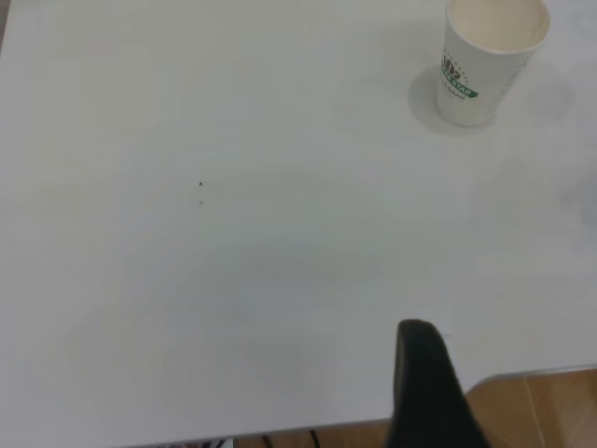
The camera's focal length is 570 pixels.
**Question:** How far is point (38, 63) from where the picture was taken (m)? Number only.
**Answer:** 0.611

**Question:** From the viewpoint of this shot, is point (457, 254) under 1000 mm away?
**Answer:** yes

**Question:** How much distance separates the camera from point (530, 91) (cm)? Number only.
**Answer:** 58.7

